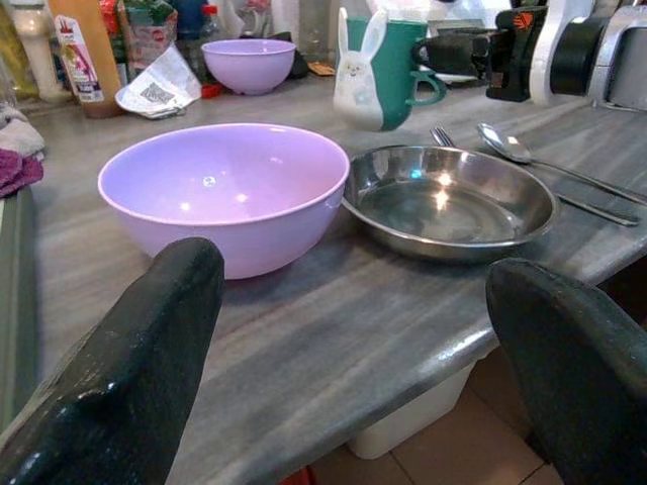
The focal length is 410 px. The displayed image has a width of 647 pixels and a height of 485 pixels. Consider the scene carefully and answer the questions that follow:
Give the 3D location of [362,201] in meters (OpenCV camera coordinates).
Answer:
(0.026, -0.032, 0.318)

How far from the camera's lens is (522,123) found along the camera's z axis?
1.757 feet

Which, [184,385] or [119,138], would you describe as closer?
[184,385]

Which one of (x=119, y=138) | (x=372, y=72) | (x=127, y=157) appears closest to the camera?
(x=127, y=157)

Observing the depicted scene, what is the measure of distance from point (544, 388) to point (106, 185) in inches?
9.12

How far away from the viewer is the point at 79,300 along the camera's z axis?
0.789ft

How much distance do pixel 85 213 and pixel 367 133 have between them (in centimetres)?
30.7

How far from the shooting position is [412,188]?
0.344 meters

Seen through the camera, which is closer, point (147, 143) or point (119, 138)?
point (147, 143)

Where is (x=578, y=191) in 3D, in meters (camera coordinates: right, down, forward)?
(0.230, -0.047, 0.375)

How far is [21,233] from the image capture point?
26.3 cm

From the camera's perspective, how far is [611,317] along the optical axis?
0.069 metres

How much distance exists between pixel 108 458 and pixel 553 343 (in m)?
0.075

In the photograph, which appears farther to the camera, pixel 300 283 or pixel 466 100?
pixel 466 100

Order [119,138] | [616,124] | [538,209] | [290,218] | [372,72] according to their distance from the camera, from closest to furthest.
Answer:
[290,218] → [538,209] → [372,72] → [119,138] → [616,124]

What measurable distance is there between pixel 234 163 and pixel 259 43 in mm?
440

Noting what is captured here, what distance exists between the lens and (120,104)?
50.4 cm

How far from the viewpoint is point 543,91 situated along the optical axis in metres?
0.273

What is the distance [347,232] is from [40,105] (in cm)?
49.1

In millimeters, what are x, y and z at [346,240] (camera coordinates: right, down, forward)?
(13, -1, 294)

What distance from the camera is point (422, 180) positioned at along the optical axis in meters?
0.352

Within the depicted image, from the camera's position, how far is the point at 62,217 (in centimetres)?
31.4

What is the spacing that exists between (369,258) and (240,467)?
6.01 inches
